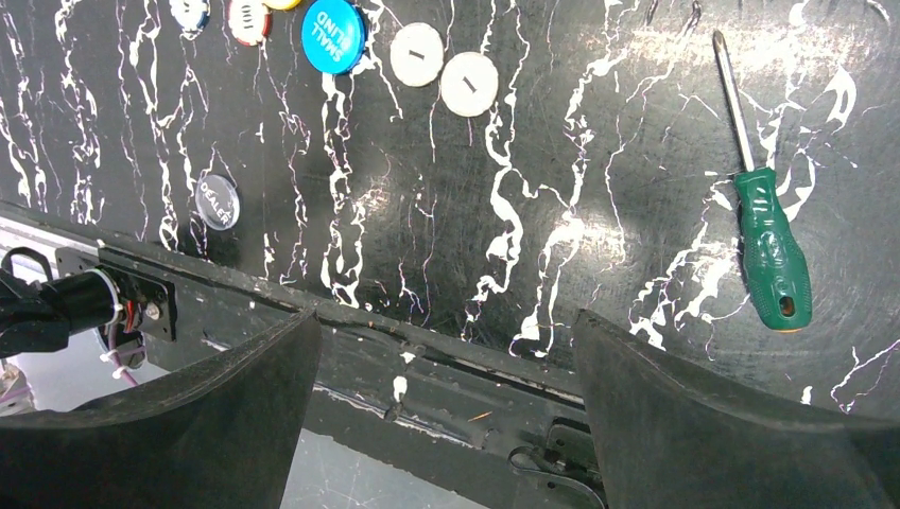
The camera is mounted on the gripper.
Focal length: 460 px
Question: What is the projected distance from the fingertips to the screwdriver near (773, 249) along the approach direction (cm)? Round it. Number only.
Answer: 7

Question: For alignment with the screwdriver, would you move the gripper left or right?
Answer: right

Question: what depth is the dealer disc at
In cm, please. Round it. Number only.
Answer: 42

